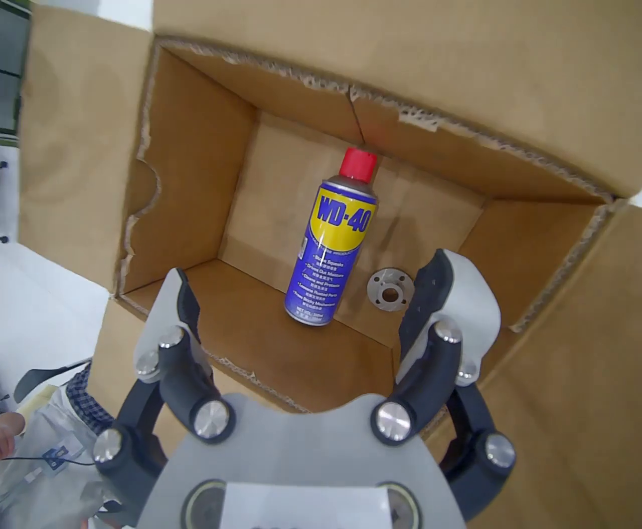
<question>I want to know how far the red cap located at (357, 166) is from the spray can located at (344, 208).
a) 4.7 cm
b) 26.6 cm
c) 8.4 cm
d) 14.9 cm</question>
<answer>a</answer>
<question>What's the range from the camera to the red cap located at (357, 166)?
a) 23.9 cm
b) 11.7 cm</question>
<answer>a</answer>
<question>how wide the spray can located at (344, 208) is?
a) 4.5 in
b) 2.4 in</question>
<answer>b</answer>
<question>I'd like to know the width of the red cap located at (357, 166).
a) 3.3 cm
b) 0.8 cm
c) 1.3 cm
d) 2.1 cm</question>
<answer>a</answer>
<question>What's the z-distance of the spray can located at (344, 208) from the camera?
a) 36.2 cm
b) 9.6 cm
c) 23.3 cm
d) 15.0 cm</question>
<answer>c</answer>
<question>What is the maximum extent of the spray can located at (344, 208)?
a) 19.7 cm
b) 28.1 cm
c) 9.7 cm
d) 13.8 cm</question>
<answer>a</answer>
